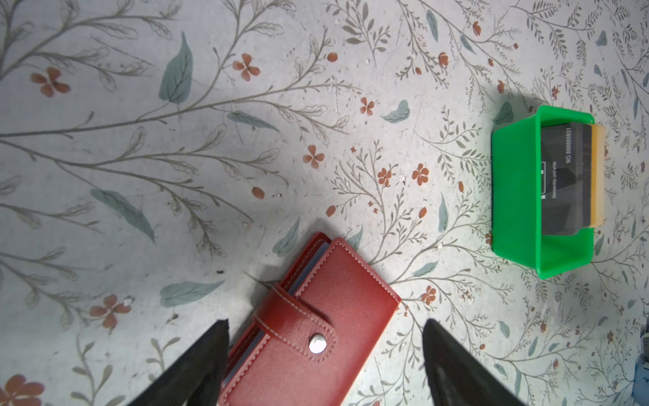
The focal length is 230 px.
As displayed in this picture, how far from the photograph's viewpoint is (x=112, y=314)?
11.4 cm

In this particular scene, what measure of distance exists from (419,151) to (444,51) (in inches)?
3.28

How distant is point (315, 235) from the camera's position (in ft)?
0.499

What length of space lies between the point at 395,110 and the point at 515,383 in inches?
11.81

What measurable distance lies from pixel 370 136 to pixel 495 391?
14.2 cm

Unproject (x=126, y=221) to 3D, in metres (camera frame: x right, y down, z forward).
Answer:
(-0.100, 0.008, 0.115)

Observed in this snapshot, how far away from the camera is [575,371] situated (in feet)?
0.967

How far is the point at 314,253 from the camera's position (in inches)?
5.76

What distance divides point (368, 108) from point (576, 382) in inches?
16.96

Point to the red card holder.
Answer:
[309, 338]

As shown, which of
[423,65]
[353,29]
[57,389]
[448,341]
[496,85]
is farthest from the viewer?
[496,85]

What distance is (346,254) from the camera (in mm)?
145

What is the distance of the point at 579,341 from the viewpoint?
296 mm

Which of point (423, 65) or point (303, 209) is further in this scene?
point (423, 65)

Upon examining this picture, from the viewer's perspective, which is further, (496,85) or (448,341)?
(496,85)

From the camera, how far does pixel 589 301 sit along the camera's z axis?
0.303 meters

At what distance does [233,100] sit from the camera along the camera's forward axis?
0.132 m

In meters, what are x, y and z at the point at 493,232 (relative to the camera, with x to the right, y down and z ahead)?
(0.163, 0.027, 0.219)
